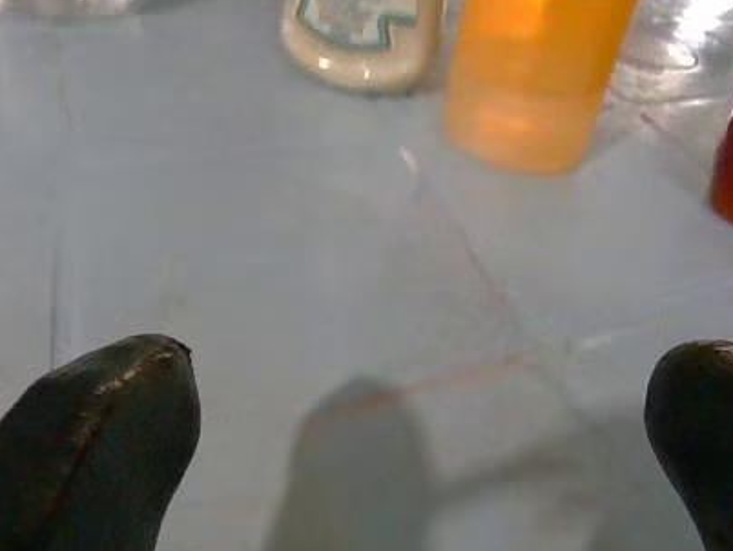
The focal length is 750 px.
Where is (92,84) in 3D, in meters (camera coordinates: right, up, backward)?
(-0.095, 0.066, -0.265)

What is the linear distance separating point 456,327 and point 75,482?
4.83 inches

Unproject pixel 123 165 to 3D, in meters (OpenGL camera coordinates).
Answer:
(-0.071, 0.032, -0.223)

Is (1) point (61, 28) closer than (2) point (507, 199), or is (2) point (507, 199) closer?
(2) point (507, 199)

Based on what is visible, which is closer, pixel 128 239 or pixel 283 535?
pixel 283 535

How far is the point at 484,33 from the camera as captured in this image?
23.7cm

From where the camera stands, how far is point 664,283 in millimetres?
207

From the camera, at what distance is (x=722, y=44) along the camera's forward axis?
39.6 cm

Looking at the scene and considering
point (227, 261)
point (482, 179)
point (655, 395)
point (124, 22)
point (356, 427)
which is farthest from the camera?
point (124, 22)

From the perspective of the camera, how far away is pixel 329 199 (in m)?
0.22

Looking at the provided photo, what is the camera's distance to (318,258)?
0.643 feet

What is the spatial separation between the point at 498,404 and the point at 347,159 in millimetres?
111

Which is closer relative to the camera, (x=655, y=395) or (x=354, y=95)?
(x=655, y=395)

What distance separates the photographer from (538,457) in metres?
0.15

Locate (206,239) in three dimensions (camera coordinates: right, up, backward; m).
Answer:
(-0.042, 0.009, -0.197)

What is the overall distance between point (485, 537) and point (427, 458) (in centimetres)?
2.0

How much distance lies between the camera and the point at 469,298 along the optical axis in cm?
18.9

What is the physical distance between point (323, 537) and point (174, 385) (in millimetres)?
49

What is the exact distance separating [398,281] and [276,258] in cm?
3.2

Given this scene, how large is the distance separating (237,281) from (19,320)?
1.94 inches

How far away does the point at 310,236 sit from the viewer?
8.02 inches

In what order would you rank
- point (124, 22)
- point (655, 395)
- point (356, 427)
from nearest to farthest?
1. point (655, 395)
2. point (356, 427)
3. point (124, 22)

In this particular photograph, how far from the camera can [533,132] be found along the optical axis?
9.57 inches
